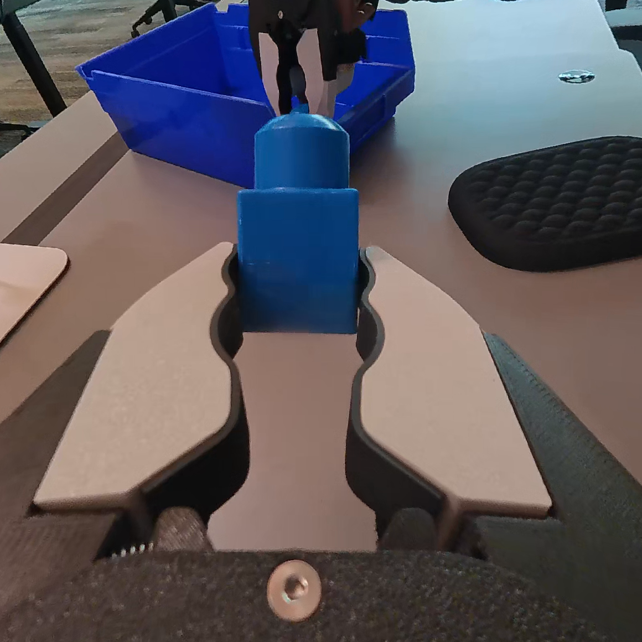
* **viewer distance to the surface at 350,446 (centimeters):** 7.7
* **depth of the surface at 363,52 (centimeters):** 37.7
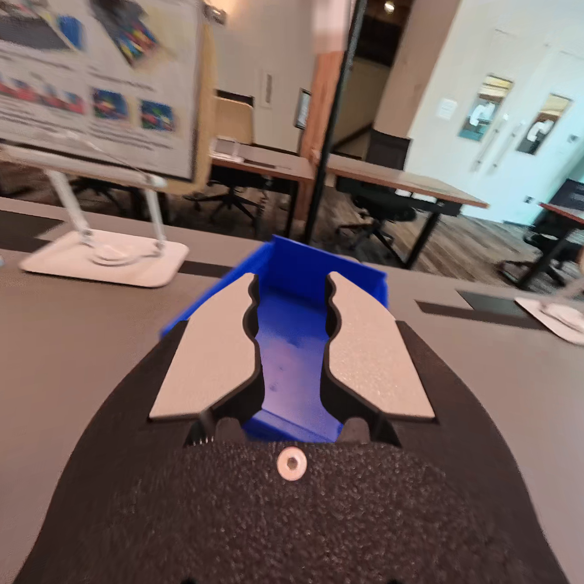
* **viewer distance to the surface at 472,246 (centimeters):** 336.0
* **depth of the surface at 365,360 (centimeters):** 7.7
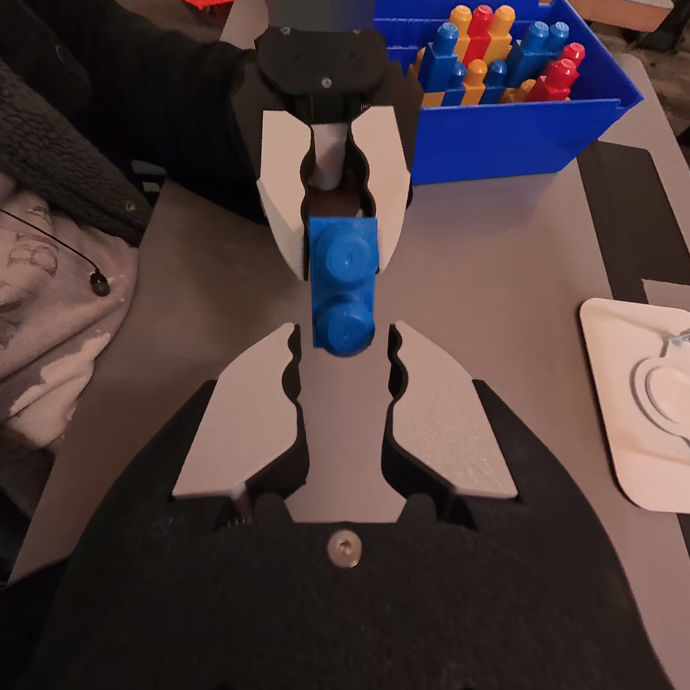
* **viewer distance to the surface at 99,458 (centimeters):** 24.0
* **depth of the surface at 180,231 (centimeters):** 32.0
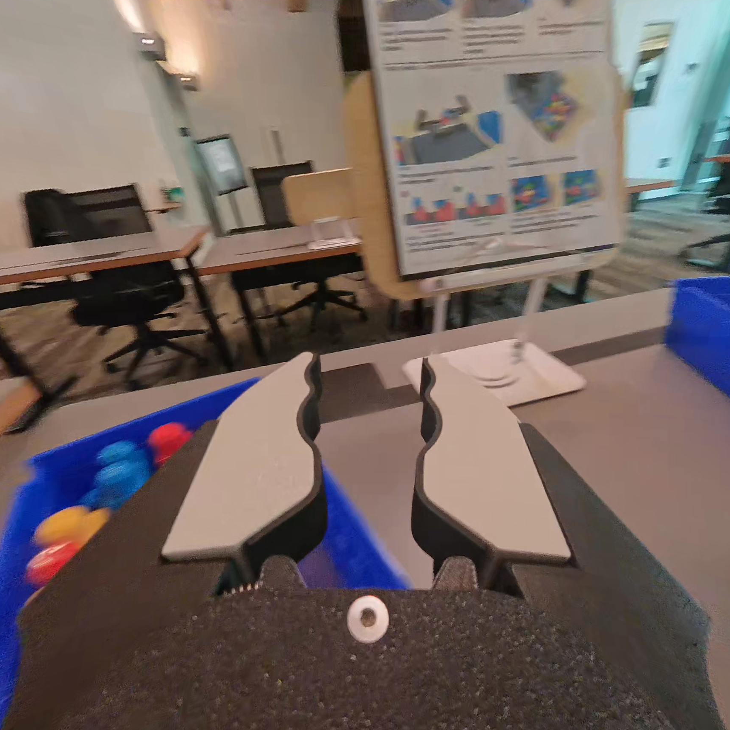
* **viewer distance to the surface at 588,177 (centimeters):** 41.8
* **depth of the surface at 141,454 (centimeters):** 32.9
